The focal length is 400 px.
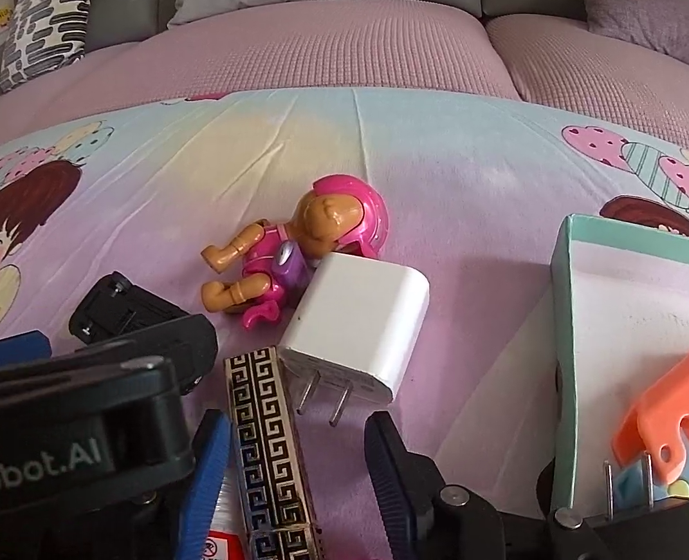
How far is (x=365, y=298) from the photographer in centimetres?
13.2

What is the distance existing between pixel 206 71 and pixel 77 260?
317 mm

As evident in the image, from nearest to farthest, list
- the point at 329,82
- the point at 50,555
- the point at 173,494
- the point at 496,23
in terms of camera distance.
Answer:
the point at 50,555 < the point at 173,494 < the point at 329,82 < the point at 496,23

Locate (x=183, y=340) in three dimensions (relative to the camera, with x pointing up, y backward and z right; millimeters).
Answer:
(-17, -106, -46)

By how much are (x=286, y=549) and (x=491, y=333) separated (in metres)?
0.11

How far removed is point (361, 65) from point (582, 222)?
307mm

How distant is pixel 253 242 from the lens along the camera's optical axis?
15.7 cm

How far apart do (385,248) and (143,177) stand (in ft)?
0.58

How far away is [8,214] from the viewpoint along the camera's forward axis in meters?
0.24

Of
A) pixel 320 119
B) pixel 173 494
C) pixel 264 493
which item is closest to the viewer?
pixel 173 494

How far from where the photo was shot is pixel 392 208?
0.640ft

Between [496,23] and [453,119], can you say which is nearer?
[453,119]

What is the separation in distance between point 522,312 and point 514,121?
169 mm

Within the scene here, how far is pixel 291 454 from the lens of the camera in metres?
0.11

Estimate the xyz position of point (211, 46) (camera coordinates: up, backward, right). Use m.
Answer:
(0.337, -0.469, -0.175)

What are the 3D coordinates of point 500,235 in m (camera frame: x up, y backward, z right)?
(0.022, -0.178, 0.075)

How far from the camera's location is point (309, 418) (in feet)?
0.43

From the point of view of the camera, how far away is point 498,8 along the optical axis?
660 mm

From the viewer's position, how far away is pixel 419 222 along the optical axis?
0.19m

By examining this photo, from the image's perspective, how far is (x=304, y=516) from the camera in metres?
0.10

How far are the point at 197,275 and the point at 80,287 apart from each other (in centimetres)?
7.4

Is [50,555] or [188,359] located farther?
[188,359]

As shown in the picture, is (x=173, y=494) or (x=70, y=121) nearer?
(x=173, y=494)
